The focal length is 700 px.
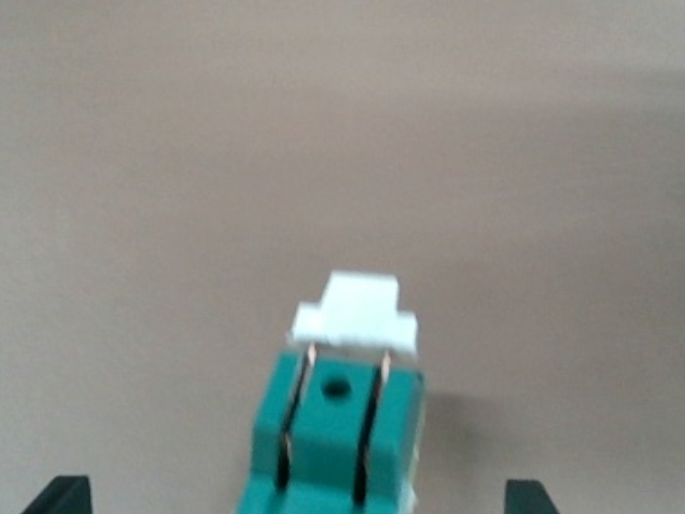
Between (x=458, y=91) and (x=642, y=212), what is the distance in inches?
5.31

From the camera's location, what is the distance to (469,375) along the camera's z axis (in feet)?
0.85

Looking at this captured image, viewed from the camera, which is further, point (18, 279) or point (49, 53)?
point (49, 53)

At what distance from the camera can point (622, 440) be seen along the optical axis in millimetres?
234

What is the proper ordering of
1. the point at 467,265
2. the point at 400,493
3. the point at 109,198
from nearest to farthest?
the point at 400,493 → the point at 467,265 → the point at 109,198

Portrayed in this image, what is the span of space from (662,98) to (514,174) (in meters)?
0.12

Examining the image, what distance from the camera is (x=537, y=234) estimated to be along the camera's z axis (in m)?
0.31

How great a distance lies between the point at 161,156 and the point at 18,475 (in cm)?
18.7

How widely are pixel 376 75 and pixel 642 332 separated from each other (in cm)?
22.9

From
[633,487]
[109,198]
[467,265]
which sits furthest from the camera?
[109,198]

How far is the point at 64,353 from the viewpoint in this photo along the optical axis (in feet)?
0.90

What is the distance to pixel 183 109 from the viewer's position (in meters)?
0.41

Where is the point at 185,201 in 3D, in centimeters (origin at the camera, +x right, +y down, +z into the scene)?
(-7.7, -2.7, 34.2)

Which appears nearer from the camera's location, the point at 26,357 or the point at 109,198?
the point at 26,357

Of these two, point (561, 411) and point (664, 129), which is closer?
point (561, 411)

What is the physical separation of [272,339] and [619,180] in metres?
0.19

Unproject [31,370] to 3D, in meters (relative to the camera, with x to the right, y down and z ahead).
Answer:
(-0.120, 0.044, 0.269)

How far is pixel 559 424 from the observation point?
0.788 ft

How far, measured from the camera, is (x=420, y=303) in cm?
28.5

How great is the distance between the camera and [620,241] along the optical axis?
306mm

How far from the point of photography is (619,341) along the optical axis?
266mm

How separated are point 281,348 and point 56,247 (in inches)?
4.96

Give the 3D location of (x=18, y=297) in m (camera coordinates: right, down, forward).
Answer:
(-0.139, 0.017, 0.299)
